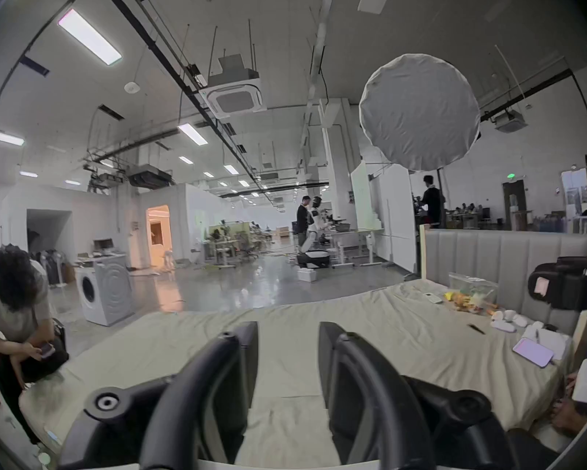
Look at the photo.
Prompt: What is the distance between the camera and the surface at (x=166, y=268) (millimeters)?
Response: 5941 mm.

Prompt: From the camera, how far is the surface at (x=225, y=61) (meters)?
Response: 3.724 m.

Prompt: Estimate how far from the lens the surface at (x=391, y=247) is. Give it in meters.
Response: 3.694 m.

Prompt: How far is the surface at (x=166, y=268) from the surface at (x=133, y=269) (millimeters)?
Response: 1424 mm.

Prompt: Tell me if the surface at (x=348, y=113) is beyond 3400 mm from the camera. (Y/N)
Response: Y.

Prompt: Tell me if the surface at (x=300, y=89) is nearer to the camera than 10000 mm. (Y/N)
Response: Y.

